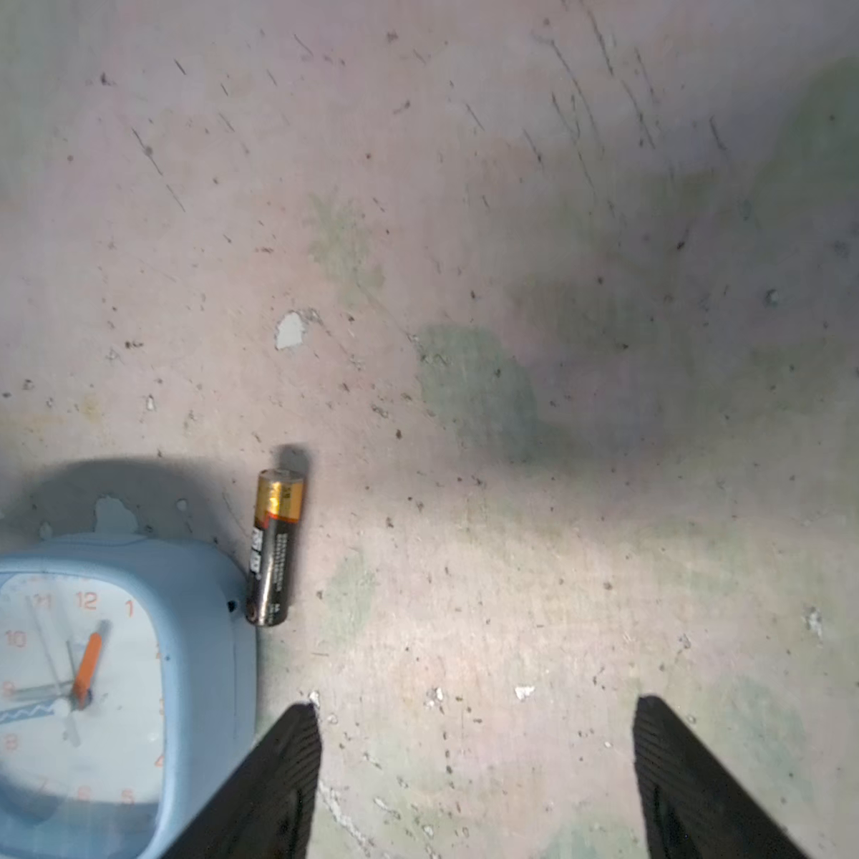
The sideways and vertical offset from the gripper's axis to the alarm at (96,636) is 11.8cm left and 3.1cm down.
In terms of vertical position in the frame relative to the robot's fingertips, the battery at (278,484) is further up.
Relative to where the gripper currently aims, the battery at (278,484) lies 6.1cm left and 0.7cm up.
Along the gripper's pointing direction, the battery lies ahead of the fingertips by 7.2cm.
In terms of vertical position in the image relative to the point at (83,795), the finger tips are further up.
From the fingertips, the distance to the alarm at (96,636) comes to 13.1cm.
